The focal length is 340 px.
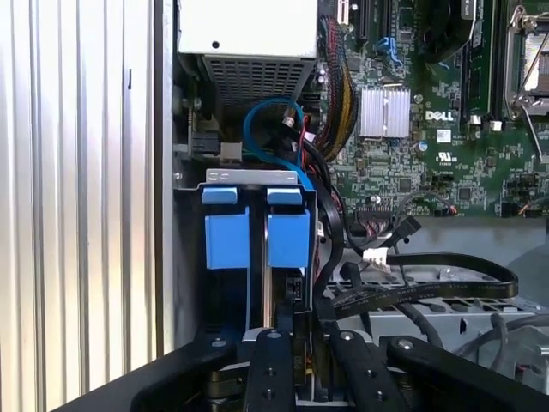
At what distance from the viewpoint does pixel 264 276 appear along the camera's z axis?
0.17 m

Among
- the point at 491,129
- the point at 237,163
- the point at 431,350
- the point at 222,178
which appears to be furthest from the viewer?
the point at 491,129

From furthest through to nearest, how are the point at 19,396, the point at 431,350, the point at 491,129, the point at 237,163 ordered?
the point at 19,396 > the point at 491,129 > the point at 237,163 > the point at 431,350

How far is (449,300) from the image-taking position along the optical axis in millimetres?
264

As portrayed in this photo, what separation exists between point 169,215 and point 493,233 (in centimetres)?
31.7

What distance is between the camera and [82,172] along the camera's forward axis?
308 mm

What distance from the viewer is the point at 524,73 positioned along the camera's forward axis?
0.31 meters

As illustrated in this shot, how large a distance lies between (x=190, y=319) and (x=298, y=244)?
10.0cm

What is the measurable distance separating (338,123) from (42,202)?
273mm

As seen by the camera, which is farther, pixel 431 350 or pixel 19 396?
pixel 19 396

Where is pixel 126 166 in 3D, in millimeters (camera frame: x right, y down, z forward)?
(-137, -39, 311)

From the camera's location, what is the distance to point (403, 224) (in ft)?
0.93

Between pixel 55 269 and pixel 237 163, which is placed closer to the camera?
pixel 237 163

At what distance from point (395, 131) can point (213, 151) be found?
185mm

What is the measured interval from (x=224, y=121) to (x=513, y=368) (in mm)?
242

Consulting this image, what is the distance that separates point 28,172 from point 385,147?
324 millimetres

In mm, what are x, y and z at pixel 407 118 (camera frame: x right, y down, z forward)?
(116, -80, 294)

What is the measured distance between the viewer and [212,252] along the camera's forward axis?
163 mm

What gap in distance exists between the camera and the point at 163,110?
146mm

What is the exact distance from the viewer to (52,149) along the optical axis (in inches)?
12.03

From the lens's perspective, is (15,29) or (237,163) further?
(15,29)

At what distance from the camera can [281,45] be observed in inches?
5.94

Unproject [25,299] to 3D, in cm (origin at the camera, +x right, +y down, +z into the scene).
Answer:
(-23.2, 8.4, 31.1)
